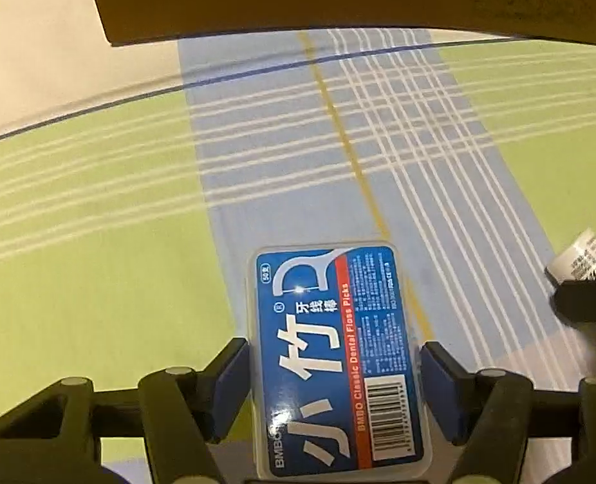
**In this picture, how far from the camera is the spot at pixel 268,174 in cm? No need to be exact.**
22cm

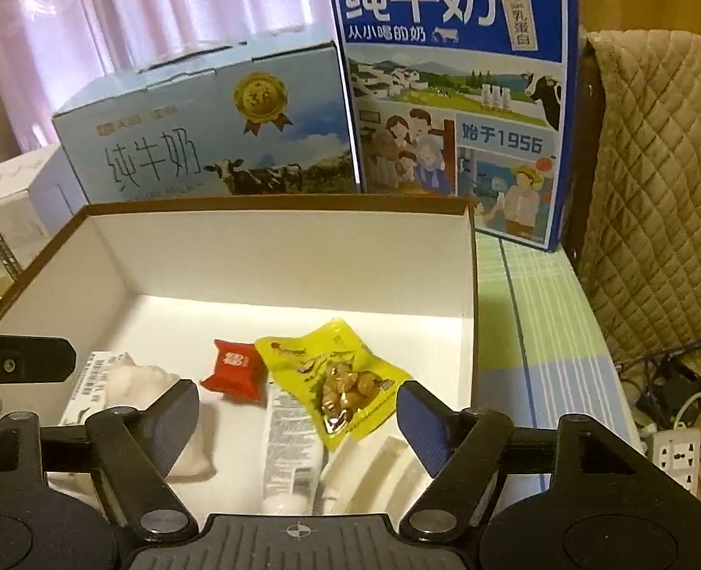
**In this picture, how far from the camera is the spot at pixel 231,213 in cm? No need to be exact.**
35cm

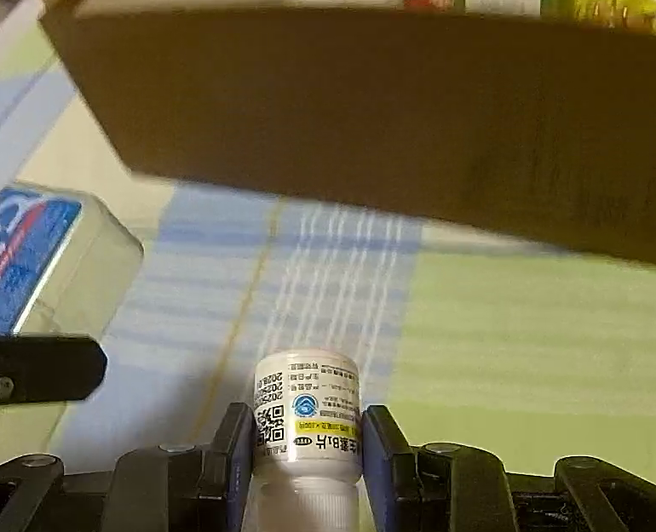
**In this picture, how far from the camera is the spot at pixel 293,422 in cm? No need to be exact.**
13cm

